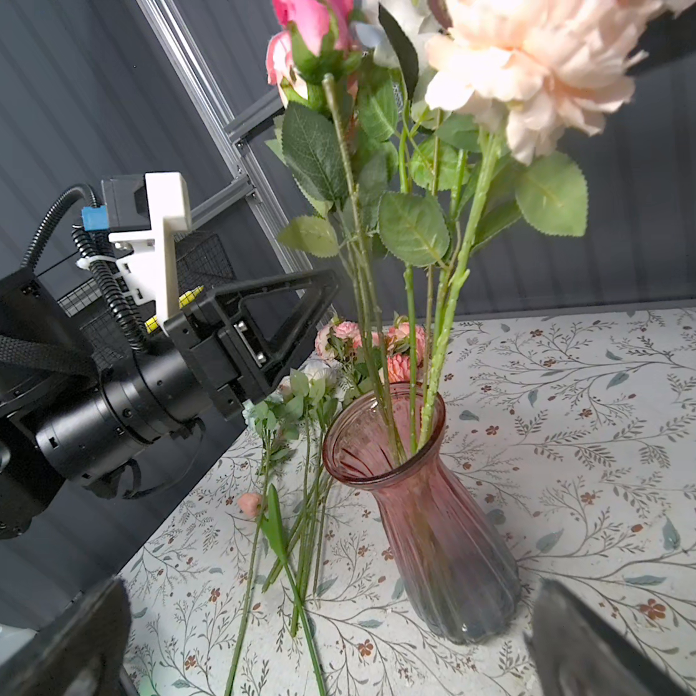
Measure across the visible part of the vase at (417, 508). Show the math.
Actual size ≈ 21.8 cm
Edge pixels: (366, 395), (477, 641)
Size in the image = √((477 - 366)² + (641 - 395)²) = 270 px
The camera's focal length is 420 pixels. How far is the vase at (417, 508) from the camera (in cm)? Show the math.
Depth = focal length · actual size / size in the image = 420 · 21.8 / 270 = 33.9 cm
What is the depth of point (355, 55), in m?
0.25
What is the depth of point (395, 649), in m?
0.40
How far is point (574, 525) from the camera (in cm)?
40.9
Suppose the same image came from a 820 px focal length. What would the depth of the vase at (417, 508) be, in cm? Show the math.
Depth = focal length · actual size / size in the image = 820 · 21.8 / 270 = 66.2 cm
